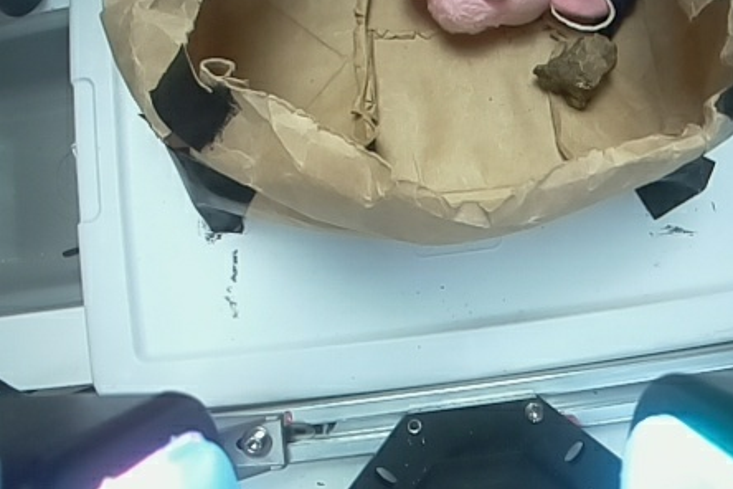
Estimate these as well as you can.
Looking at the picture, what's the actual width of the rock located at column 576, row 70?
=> 26 millimetres
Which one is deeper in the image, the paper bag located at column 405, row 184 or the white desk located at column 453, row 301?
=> the white desk
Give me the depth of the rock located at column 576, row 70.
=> 266 millimetres
